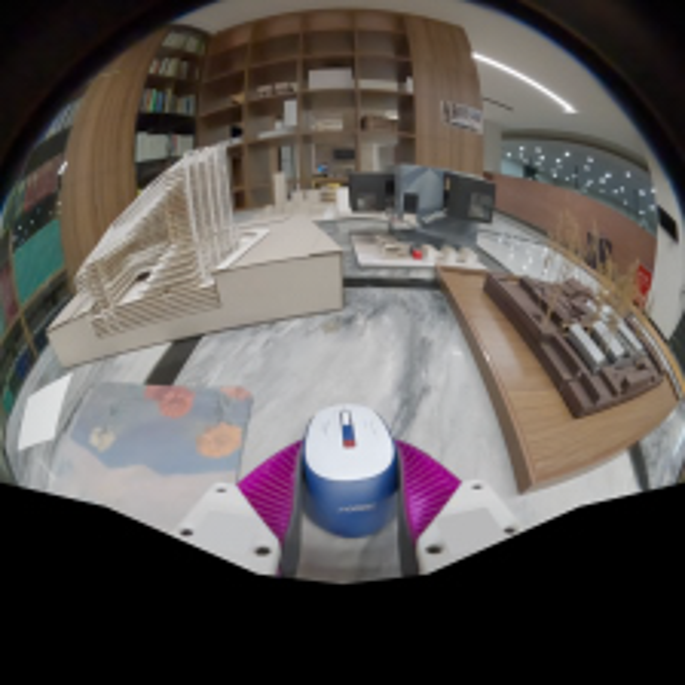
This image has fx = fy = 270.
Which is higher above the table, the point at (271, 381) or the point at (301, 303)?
the point at (301, 303)
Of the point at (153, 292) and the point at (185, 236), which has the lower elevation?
the point at (153, 292)
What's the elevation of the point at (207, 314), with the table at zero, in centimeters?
approx. 3 centimetres
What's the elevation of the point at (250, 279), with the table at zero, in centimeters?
approx. 7 centimetres
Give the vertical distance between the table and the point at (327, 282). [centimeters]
approx. 5 centimetres
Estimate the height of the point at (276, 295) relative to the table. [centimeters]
approx. 4 centimetres
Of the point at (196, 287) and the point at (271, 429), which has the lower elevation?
the point at (271, 429)
